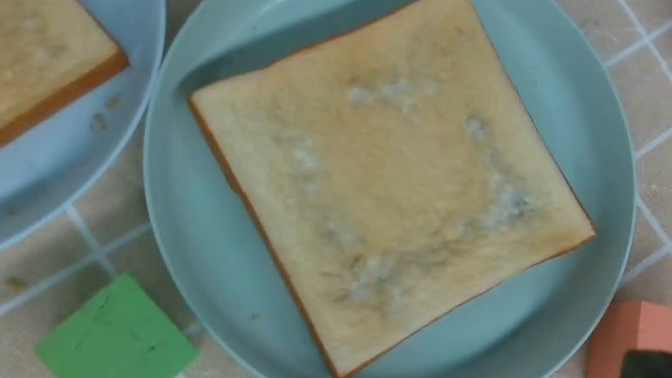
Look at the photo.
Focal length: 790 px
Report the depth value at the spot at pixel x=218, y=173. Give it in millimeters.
294 millimeters
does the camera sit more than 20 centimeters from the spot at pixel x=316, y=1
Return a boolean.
true
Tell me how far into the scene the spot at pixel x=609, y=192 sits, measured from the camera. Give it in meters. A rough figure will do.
0.31 meters
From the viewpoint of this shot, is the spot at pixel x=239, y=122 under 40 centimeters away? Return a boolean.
true
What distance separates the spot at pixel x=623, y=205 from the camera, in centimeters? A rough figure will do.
31 centimeters
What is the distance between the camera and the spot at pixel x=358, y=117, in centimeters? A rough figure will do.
29 centimeters
